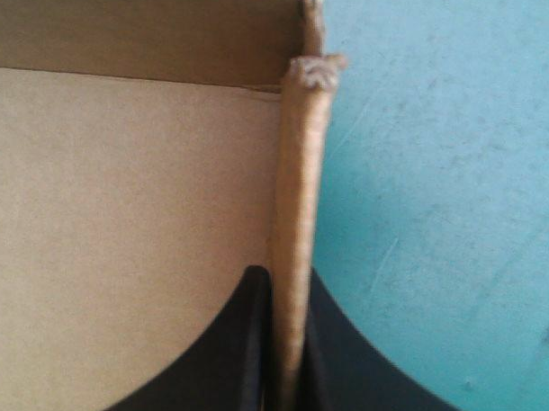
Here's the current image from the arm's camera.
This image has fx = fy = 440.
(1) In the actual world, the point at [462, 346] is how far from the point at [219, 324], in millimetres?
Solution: approx. 119 millimetres
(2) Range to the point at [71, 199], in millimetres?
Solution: approx. 150 millimetres
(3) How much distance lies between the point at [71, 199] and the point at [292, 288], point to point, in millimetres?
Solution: approx. 97 millimetres
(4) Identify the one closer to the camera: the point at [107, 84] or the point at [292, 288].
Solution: the point at [292, 288]
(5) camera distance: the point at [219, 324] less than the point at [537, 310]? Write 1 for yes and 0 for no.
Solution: 1
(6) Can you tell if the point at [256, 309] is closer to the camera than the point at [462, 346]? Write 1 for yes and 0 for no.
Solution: 1
